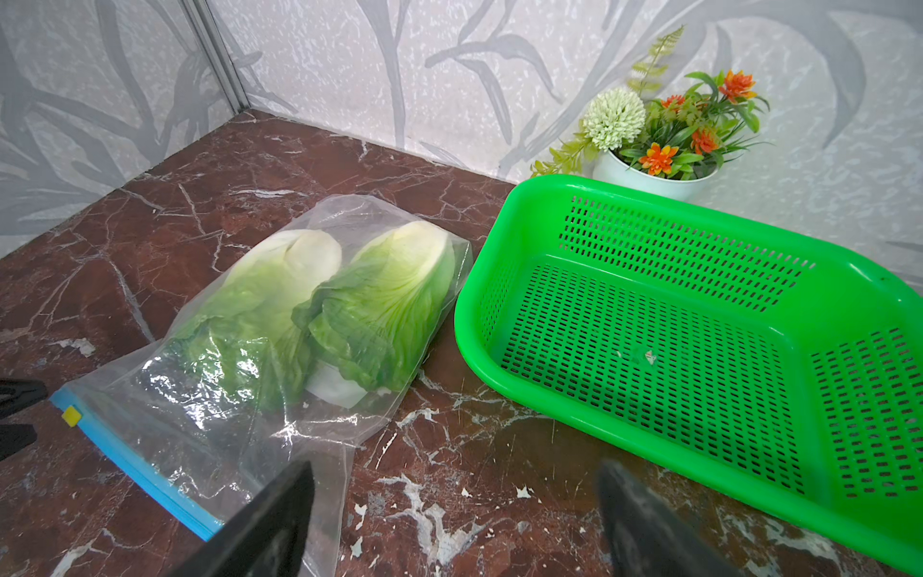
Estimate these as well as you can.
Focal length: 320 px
| gripper-frame vertical shift to the blue strip | Down by 137 mm. |
| sideways move to the blue strip | Left by 196 mm. |
| side offset from the gripper to the green basket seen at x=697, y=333 | Right by 278 mm. |
| forward reach from the jaw tips to the blue strip | 78 mm. |
